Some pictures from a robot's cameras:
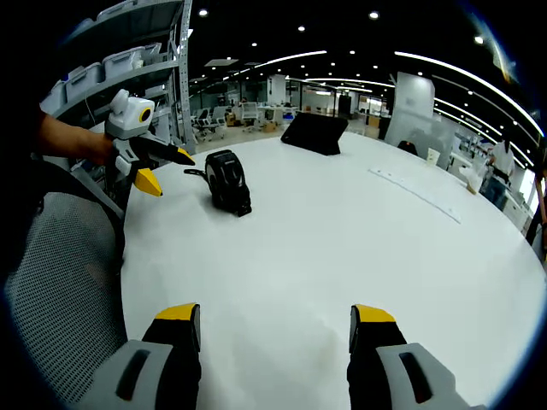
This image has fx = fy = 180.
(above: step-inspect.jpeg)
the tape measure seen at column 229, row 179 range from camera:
10 inches
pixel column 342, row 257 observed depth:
8 inches
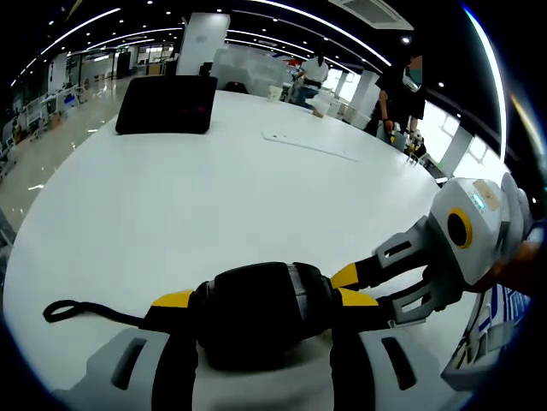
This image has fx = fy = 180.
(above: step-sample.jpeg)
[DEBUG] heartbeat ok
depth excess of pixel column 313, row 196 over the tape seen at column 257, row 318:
9 inches
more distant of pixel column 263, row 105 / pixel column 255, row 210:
pixel column 263, row 105
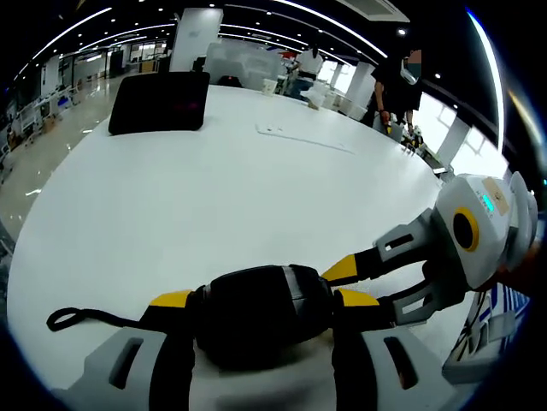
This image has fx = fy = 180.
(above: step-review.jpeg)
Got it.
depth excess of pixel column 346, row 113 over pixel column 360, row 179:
164 inches
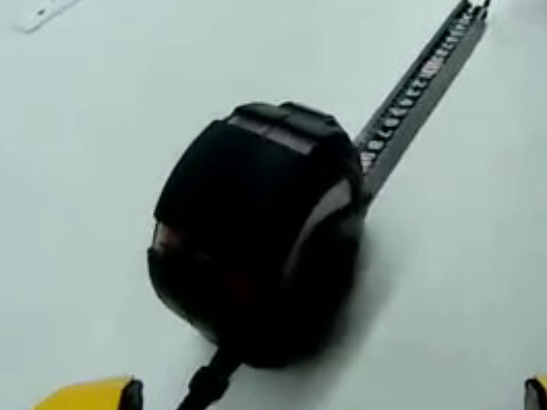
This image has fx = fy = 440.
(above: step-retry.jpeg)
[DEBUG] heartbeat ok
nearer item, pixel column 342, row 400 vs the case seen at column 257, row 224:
the case seen at column 257, row 224
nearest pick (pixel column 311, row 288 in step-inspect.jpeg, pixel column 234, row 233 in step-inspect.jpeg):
pixel column 311, row 288 in step-inspect.jpeg
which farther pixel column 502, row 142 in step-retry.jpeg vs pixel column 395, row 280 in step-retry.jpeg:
pixel column 502, row 142 in step-retry.jpeg
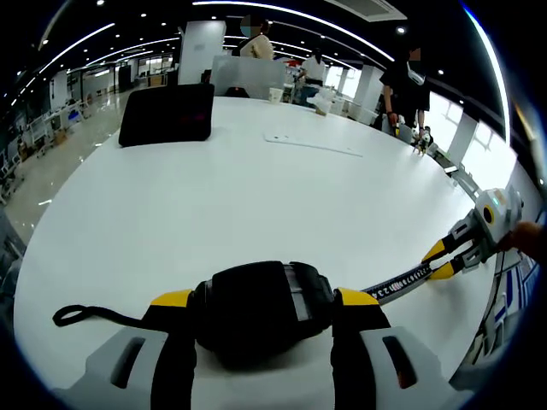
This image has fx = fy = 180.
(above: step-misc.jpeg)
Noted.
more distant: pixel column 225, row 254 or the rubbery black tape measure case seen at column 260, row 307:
pixel column 225, row 254
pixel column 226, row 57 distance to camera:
29 inches
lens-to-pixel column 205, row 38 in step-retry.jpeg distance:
13 inches
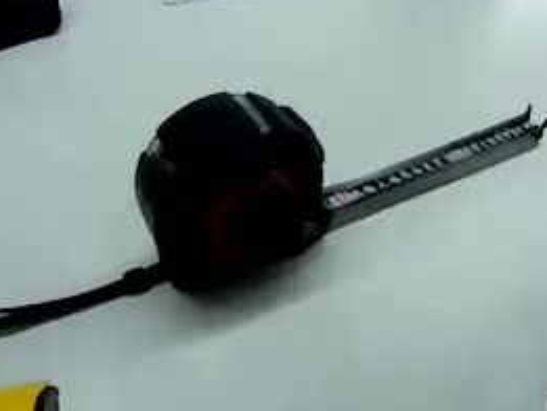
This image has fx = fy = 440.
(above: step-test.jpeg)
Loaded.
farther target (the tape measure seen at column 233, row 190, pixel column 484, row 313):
pixel column 484, row 313
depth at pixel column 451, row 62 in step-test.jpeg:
17 inches
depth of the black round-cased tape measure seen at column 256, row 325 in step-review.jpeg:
3 inches
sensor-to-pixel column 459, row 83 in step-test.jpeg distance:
15 inches
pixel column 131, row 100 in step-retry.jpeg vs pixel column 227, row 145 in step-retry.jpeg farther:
pixel column 131, row 100 in step-retry.jpeg
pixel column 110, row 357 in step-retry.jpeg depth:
7 inches
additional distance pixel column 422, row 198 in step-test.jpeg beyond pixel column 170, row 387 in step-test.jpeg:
4 inches
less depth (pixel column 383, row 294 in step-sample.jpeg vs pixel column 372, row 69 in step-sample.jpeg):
pixel column 383, row 294 in step-sample.jpeg
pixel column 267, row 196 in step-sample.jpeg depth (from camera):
10 inches
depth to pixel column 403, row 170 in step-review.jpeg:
23 inches
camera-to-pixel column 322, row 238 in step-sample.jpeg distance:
9 inches
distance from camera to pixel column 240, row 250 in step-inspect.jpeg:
8 inches
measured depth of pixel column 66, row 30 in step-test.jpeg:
17 inches
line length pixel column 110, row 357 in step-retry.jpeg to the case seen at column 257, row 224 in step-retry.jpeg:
4 inches
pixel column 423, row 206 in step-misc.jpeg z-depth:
14 inches
